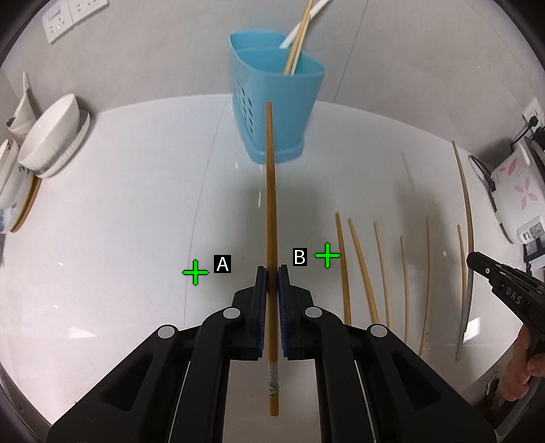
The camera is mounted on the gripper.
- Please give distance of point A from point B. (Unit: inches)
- Approximately 6.0 inches
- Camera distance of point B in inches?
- Approximately 9.4 inches
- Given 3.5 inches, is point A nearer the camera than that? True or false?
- False
